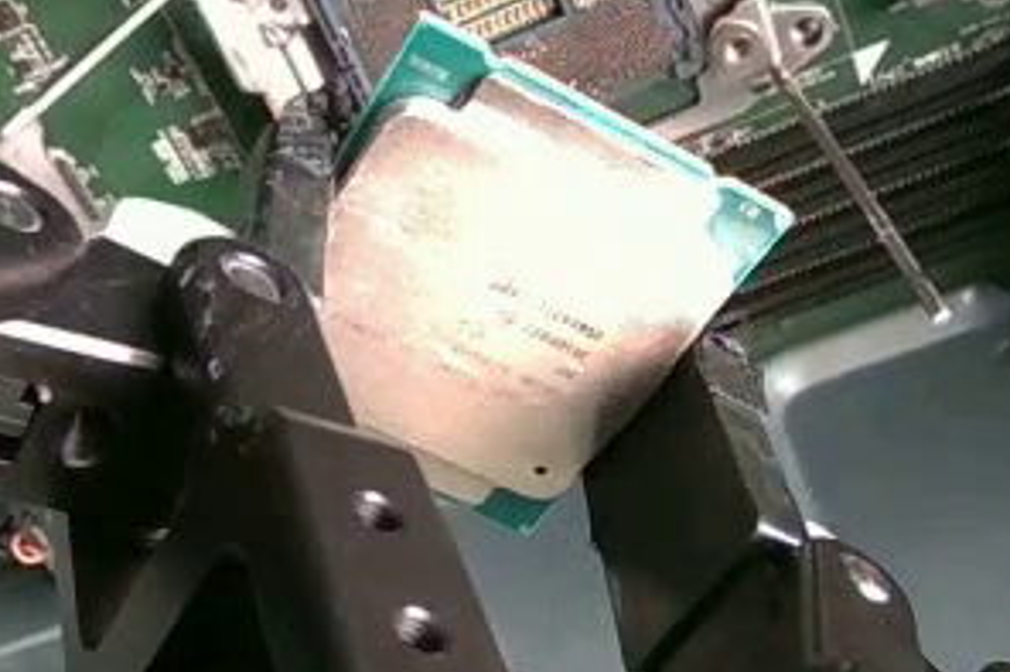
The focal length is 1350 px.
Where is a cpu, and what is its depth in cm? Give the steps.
Location: (523, 278)
Edges: (331, 189), (662, 373)
Apparent size = sqrt((662 - 331)^2 + (373 - 189)^2) = 379 px
Real size: about 4.1 cm
Distance = focal length * real size / apparent size = 1350 * 4.1 / 379 = 14.6 cm
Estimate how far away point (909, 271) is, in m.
0.255
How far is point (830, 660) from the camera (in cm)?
10.6
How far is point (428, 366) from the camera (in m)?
0.147
